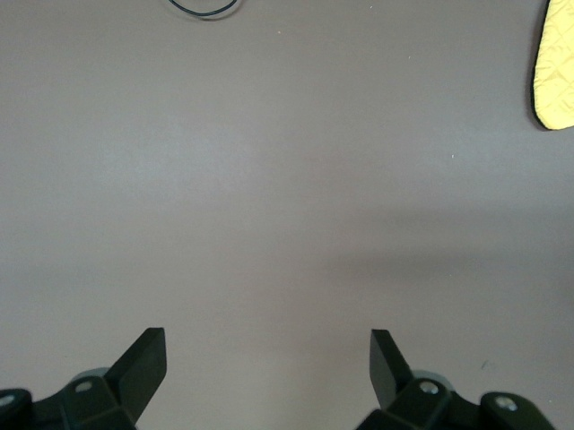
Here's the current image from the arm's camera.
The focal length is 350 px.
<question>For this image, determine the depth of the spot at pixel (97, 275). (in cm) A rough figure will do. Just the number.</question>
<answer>62</answer>
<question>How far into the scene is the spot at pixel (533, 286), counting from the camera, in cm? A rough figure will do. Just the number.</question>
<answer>61</answer>
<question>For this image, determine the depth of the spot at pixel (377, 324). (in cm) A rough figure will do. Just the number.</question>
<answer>62</answer>
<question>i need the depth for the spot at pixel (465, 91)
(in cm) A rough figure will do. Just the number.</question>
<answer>58</answer>
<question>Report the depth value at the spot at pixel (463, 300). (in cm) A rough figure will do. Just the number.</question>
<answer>61</answer>
